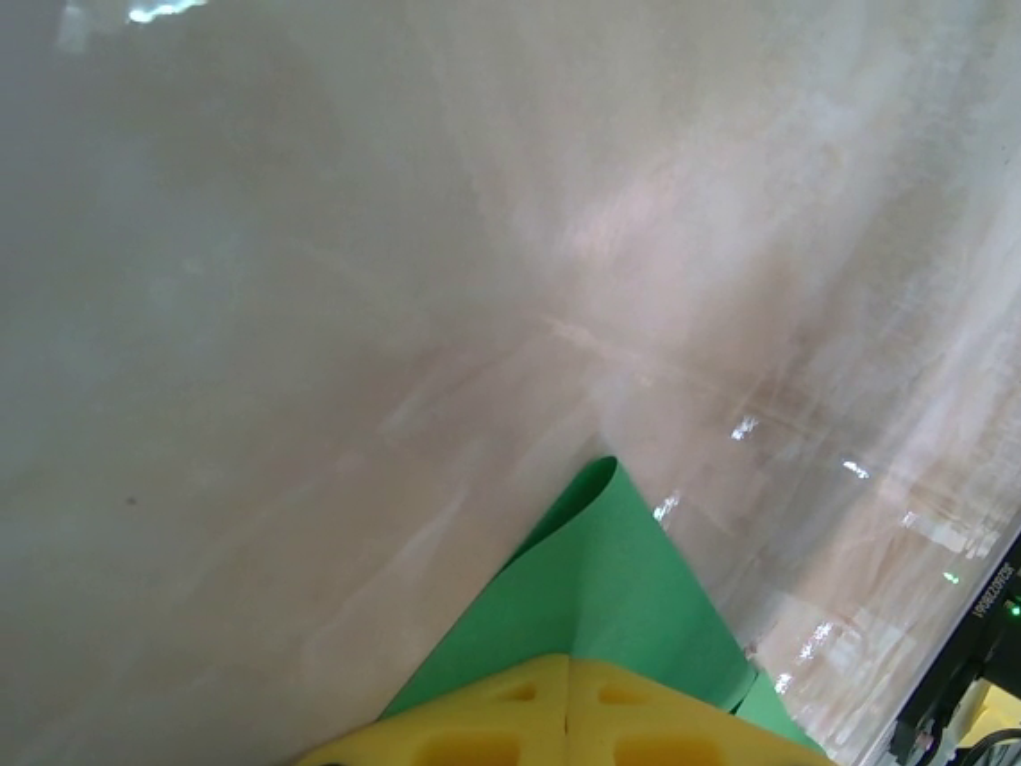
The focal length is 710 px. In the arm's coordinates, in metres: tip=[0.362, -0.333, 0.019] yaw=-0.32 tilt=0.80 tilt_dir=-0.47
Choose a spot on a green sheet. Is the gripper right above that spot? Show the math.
Green sheet: pixel (594, 586)
Where the gripper would land: (557, 685)
Offset right in the image ~ 0.005 m
Offset up in the image ~ 0.016 m
Image right, in the arm's axes = (cos(yaw), sin(yaw)) = (cos(-0.32), sin(-0.32)) = (0.949, -0.315)
Image up, in the arm's axes = (-sin(yaw), cos(yaw)) = (0.315, 0.949)
Move = offset right * image right + offset up * image up = 0.005 * (0.949, -0.315) + 0.016 * (0.315, 0.949) = (0.010, 0.014) m
Target = tip + move = (0.362, -0.333) + (0.010, 0.014) = (0.372, -0.319) m
Length of the move = sqrt(0.010**2 + 0.014**2) = 0.017 m
Lined up (within 0.02 m)? 0.017 < 0.02, so yes
